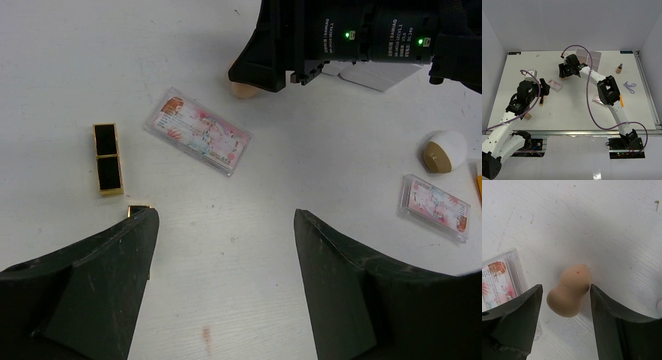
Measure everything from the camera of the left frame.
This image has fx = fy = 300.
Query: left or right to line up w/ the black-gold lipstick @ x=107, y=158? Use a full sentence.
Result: With the gripper as reference, the black-gold lipstick @ x=107, y=158 sits to the left.
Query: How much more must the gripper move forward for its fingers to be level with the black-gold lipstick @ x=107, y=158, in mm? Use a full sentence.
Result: Along the tool axis, the black-gold lipstick @ x=107, y=158 sits beyond the tool tip by 130 millimetres.
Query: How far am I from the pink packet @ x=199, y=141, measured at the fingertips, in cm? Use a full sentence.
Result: From the end effector fingertips to the pink packet @ x=199, y=141 it is 21.2 centimetres.
